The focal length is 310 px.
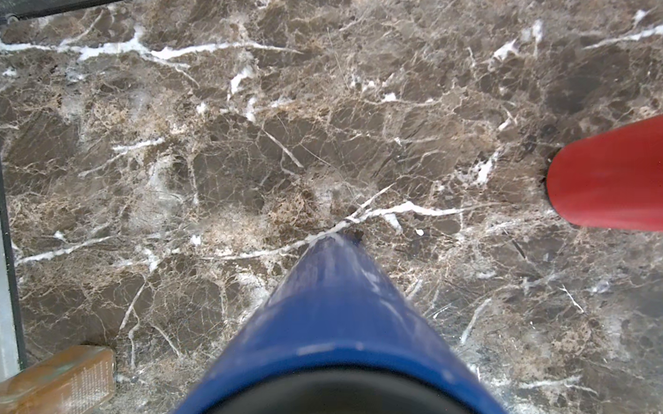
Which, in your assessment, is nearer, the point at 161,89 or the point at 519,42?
the point at 519,42

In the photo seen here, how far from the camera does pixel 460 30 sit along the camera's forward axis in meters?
0.254

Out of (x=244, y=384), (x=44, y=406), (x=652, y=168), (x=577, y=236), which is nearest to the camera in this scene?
(x=244, y=384)

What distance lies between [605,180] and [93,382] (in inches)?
15.15

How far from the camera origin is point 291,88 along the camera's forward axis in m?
0.264

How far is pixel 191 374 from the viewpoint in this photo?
269mm

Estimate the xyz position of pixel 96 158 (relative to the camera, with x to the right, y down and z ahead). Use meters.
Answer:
(-0.206, -0.040, 0.276)

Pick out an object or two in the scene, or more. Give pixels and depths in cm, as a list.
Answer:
- spice bottle (34,398): 20.4 cm

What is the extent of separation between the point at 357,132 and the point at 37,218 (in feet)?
0.955

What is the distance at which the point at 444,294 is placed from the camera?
25.4 cm

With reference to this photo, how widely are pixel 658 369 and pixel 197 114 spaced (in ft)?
1.376

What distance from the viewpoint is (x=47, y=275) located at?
10.99 inches

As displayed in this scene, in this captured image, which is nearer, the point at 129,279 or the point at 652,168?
the point at 652,168

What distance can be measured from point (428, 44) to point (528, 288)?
20.2cm

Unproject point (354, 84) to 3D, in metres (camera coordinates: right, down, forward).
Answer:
(0.019, -0.094, 0.260)

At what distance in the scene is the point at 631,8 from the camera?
0.245 m

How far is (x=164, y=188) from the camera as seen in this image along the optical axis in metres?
0.272

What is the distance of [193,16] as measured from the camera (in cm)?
27.0
